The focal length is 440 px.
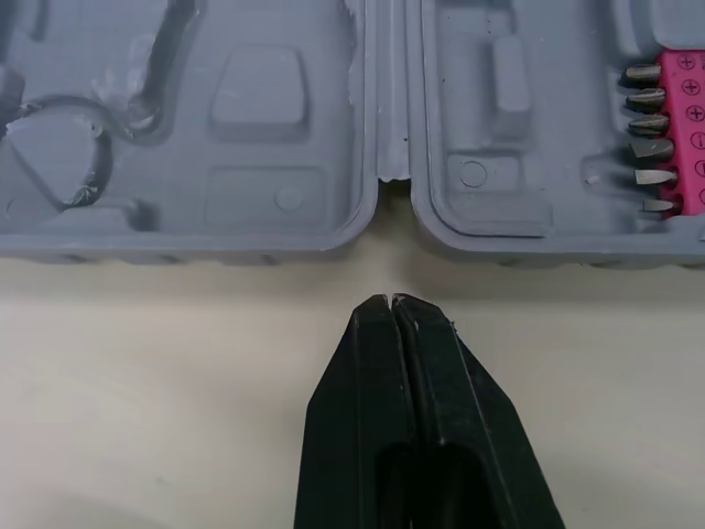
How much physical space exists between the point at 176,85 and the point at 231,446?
10.4 cm

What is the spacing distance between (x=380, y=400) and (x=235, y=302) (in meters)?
0.070

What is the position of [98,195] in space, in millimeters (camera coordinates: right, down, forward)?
(-72, -20, 120)

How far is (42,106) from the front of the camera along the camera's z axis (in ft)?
0.413

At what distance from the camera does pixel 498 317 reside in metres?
0.116

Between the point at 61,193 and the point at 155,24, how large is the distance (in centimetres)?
5.6

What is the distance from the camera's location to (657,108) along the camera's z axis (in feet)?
0.384

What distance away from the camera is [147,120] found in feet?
0.404

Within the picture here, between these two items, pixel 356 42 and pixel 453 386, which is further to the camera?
pixel 356 42

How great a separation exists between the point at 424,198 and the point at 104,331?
0.095 m

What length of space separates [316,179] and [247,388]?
0.059 meters

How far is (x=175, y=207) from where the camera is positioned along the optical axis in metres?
0.120

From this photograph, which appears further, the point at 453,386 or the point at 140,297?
the point at 140,297

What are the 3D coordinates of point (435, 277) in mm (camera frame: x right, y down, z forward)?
(22, 3, 118)

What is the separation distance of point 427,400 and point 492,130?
0.085m

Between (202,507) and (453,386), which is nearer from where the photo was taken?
(453,386)

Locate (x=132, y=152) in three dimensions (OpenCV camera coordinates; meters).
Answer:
(-0.064, -0.033, 0.124)

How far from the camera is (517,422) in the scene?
0.200ft

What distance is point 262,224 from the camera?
0.386 feet

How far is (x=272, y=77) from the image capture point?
0.125 meters

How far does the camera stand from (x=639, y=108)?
4.69 inches
